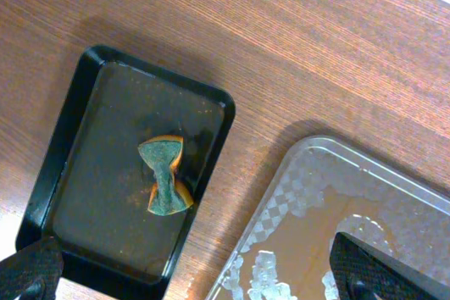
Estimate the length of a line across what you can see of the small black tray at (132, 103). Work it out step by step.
Actual span: about 28.7 cm
Edge pixels: (82, 284), (164, 69)
Apparent span = sqrt((164 - 82)^2 + (284 - 69)^2) = 230 px
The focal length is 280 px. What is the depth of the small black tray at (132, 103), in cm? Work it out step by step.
Depth = focal length * actual span / apparent span = 280 * 28.7 / 230 = 34.9 cm
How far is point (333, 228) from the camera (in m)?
0.350
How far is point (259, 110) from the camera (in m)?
0.347
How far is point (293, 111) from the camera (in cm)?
34.6
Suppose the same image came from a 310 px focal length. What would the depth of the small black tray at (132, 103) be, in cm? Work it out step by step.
Depth = focal length * actual span / apparent span = 310 * 28.7 / 230 = 38.7 cm
